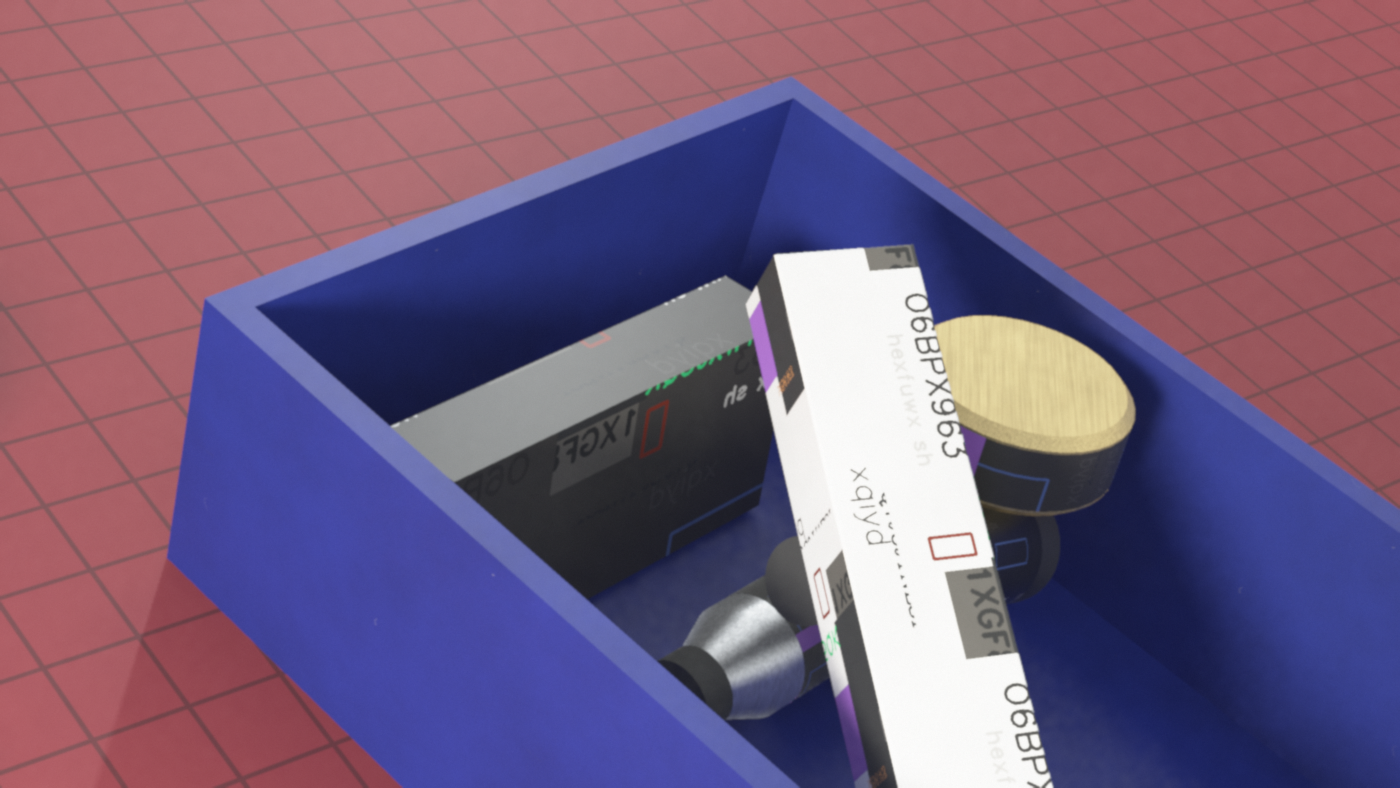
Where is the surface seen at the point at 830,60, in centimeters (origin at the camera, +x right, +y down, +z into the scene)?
(6.7, -17.2, 127.8)

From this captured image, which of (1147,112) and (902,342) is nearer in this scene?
(902,342)

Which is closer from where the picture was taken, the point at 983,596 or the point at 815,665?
the point at 983,596

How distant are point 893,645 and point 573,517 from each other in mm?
165

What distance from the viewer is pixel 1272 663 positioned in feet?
3.075

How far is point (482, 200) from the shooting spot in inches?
35.46

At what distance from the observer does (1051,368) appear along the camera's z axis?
90.6 cm

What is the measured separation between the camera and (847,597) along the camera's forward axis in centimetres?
77.1

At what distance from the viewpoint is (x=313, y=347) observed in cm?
86.2

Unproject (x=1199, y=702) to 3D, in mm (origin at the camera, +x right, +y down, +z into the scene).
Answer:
(194, 120, 963)

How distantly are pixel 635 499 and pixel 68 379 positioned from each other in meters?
0.228

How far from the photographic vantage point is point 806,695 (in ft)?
2.998

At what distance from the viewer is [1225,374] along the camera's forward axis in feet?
3.756

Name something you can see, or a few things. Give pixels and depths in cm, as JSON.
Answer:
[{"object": "can", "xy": [1034, 414], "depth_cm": 87.7}]

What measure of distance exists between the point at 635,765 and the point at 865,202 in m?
0.328

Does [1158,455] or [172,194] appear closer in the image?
[1158,455]

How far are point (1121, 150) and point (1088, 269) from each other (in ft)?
0.390

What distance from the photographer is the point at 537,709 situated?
0.770m
